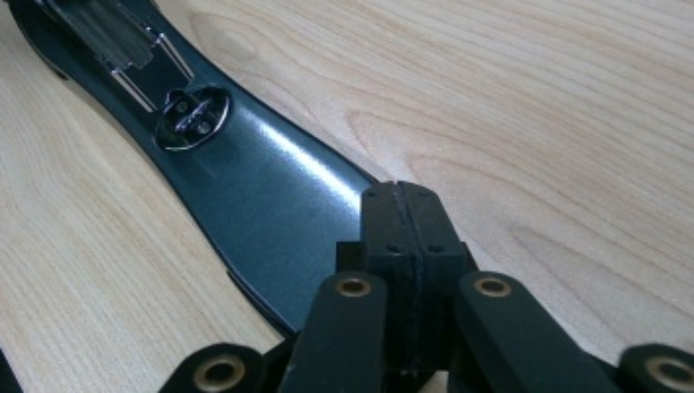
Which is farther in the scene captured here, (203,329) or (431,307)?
(203,329)

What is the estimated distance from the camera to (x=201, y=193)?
137mm

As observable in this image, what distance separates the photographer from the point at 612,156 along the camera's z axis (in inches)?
5.00

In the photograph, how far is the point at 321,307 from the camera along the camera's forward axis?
65 millimetres

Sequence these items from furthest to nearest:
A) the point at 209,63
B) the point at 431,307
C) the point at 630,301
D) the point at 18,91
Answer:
the point at 18,91
the point at 209,63
the point at 630,301
the point at 431,307

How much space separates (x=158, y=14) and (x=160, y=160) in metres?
0.080

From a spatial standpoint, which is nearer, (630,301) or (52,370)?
(630,301)

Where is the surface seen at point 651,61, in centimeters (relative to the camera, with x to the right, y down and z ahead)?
(10.2, -4.5, 13.8)

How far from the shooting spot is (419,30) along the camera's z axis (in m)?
0.164

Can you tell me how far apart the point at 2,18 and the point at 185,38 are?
116 millimetres

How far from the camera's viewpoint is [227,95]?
14.8 centimetres

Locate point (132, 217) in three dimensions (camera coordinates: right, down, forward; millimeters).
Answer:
(-75, 7, 152)

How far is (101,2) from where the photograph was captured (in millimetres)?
158

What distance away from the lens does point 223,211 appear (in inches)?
5.22

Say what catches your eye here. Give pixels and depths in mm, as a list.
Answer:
- round silver anvil plate [193, 118]: 145 mm

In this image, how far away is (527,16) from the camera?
15.7cm

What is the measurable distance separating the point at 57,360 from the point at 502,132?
15.7 centimetres
